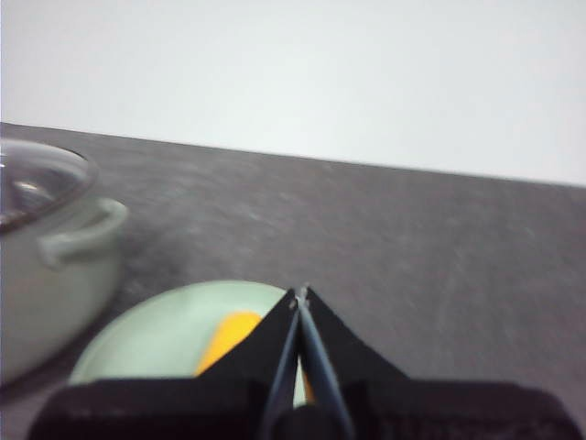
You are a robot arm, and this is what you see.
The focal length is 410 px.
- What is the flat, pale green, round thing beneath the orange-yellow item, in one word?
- Plate
- Give the depth of pixel (567, 67) relative to the camera. Report lengths in cm. No need to be exact.
- That's 63 centimetres.
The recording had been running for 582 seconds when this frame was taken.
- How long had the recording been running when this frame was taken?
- 582 seconds
- Which is nearer to the camera, would you say: the plate @ (157, 335) or the spot @ (46, 248)?
- The nearer one is the spot @ (46, 248).
- How far away does pixel (259, 219) sit from the point where this was shot, in cm? No need to be exact.
- Roughly 59 centimetres from the viewpoint.
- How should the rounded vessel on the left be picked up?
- Hold it by its side handles and keep it level.
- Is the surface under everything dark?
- Yes, it's dark grey.
